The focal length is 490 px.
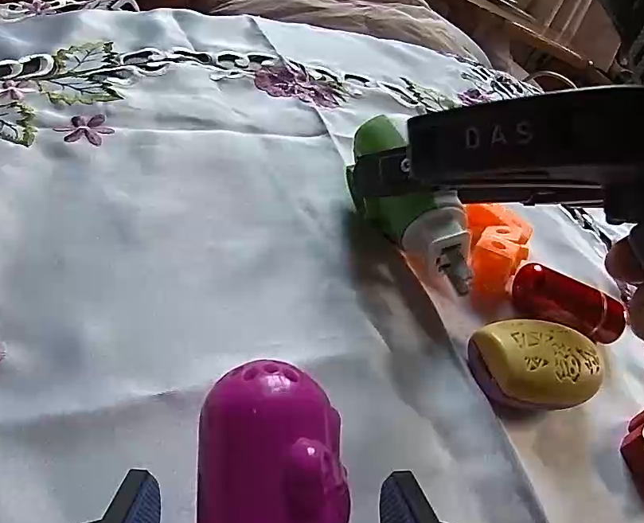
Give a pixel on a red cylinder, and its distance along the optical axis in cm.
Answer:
[566, 299], 22.5 cm

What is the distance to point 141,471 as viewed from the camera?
0.324ft

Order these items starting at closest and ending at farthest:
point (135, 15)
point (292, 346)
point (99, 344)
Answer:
point (99, 344)
point (292, 346)
point (135, 15)

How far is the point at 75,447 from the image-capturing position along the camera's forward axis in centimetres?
11.2

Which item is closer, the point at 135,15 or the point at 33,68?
the point at 33,68

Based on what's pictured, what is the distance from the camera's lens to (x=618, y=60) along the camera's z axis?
1.393 metres

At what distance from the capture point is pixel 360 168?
20.0cm

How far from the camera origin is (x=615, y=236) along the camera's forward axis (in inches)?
14.14

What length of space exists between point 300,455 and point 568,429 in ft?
0.504

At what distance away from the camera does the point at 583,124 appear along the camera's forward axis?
0.099 metres

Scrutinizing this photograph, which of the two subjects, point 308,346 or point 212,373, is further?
point 308,346

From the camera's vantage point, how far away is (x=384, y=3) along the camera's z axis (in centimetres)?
57.9

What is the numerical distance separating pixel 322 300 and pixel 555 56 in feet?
3.795

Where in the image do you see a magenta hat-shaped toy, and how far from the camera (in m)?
(263,455), 0.087 m

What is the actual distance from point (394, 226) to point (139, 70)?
178 millimetres

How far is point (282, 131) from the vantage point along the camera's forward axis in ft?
0.868

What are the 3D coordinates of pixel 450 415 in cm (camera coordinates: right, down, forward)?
(4.8, 5.4, 16.8)

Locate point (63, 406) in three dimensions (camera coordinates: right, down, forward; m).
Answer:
(-0.072, 0.039, 0.118)

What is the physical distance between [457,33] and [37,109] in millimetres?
631
